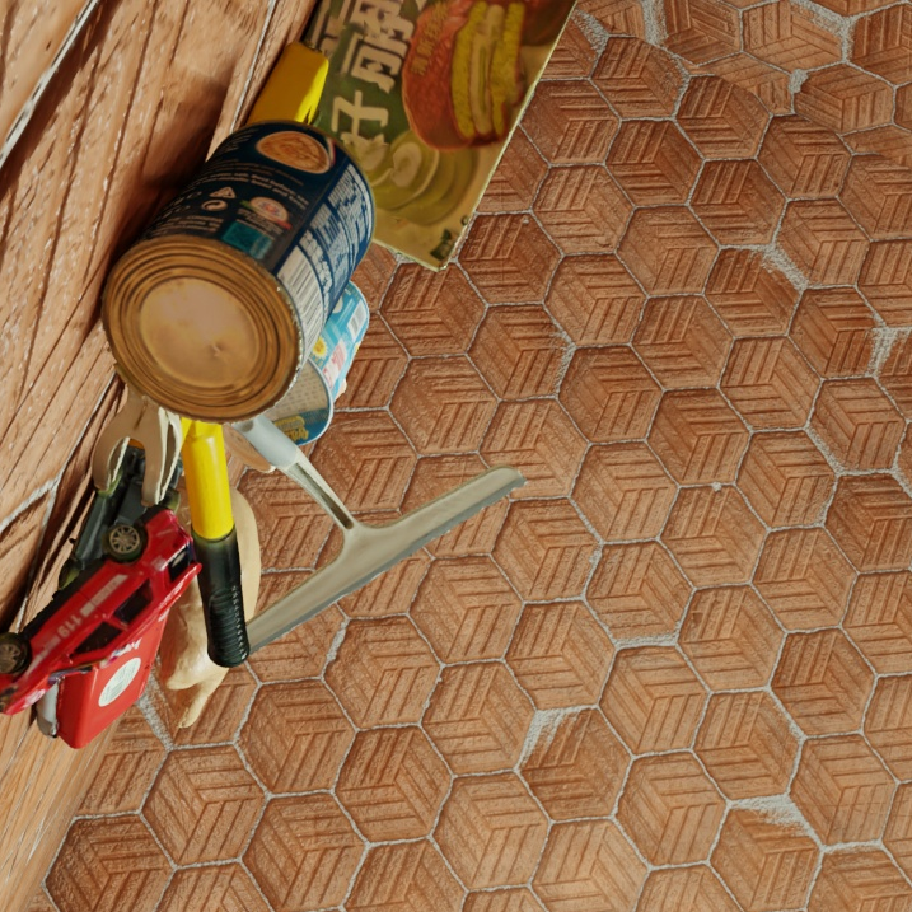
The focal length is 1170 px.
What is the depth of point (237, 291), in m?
0.402
